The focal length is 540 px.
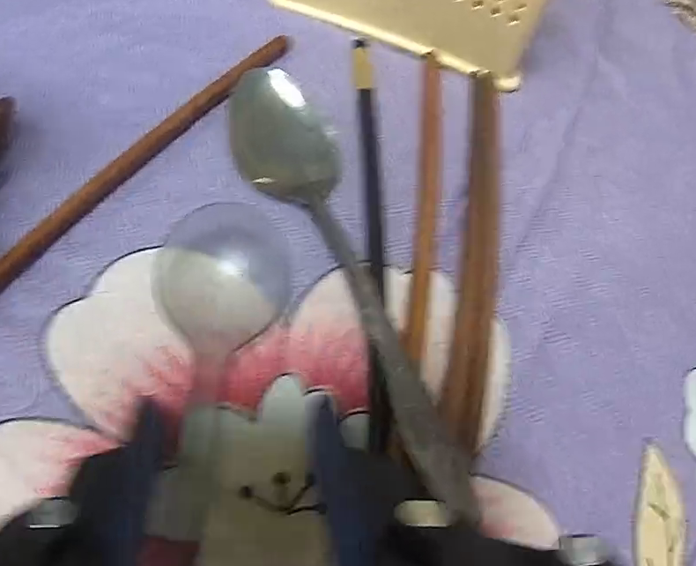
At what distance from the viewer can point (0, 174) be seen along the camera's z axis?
151 mm

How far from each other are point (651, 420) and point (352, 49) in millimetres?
198

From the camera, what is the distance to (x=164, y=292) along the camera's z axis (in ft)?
0.469

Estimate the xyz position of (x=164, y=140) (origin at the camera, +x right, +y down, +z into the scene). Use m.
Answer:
(-0.061, -0.049, 0.173)

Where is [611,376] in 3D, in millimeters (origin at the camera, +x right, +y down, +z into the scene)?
(90, 31, 166)

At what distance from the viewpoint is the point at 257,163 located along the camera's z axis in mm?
170

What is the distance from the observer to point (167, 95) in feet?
0.620

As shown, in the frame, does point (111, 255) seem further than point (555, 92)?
No

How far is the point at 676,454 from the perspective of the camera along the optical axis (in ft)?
0.509

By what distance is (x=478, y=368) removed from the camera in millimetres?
152

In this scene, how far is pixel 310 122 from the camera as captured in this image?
0.179m

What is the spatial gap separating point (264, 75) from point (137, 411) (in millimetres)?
124

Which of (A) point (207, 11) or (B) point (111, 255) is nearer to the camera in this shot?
(B) point (111, 255)

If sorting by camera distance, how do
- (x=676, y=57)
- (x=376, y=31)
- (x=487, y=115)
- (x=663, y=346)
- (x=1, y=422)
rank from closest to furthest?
1. (x=1, y=422)
2. (x=663, y=346)
3. (x=487, y=115)
4. (x=376, y=31)
5. (x=676, y=57)

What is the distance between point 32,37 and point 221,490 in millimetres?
210

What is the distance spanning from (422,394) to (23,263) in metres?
0.116

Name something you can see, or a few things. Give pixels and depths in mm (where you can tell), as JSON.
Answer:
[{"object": "metal spoon", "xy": [288, 147], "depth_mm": 172}, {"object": "clear plastic spoon", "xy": [221, 270]}]

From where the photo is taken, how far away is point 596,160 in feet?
0.767
